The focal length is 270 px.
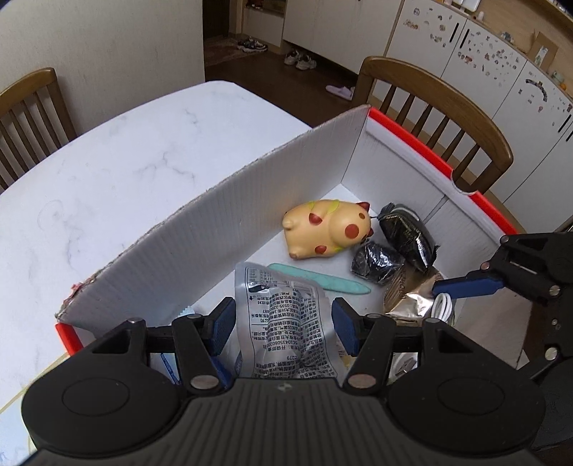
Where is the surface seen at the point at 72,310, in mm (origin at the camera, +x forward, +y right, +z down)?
(100, -105, 36)

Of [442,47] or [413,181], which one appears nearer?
[413,181]

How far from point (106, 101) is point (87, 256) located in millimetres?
890

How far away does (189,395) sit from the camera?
0.055 meters

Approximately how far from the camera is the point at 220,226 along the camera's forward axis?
0.168 metres

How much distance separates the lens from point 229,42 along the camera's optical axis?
213.1 cm

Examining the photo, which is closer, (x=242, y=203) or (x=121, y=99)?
(x=242, y=203)

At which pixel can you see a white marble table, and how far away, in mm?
[125, 161], 283 mm

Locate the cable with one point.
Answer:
(442,305)

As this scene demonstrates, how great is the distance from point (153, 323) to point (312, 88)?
2.049 meters

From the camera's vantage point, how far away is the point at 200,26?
78.1 cm

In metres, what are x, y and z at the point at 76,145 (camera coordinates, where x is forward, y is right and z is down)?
(0.291, -0.307, -0.138)

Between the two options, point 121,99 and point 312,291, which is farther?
point 121,99

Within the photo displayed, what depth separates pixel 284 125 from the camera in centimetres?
34.6

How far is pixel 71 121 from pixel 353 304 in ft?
3.392

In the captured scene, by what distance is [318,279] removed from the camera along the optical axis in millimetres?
226

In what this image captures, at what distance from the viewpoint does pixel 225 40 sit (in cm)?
214.6

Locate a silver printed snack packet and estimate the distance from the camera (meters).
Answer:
(287, 344), 0.145 meters

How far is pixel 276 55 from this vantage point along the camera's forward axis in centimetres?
206.9

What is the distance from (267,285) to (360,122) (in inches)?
6.41
